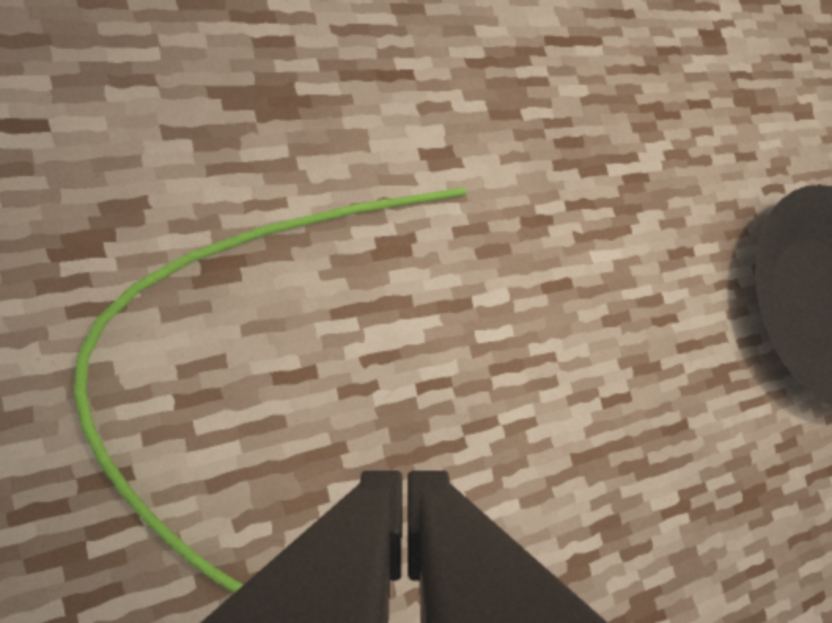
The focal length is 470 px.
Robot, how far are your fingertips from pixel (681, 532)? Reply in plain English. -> Pixel (681, 532) is 34.0 cm away.
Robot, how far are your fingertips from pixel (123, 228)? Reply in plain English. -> Pixel (123, 228) is 25.8 cm away.
